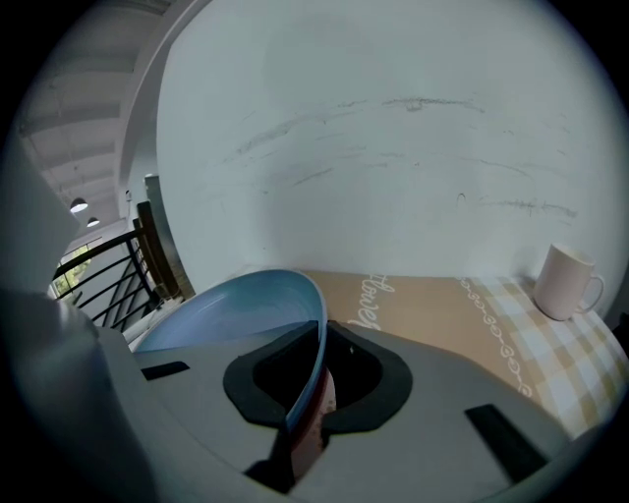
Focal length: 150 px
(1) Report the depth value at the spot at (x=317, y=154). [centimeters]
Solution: 23 cm
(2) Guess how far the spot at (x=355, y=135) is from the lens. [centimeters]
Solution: 20 cm
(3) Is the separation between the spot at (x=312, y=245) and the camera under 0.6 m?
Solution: yes
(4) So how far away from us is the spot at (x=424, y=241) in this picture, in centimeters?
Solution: 22 cm
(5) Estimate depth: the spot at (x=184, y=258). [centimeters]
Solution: 59 cm
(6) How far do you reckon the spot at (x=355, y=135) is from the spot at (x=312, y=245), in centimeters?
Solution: 21 cm
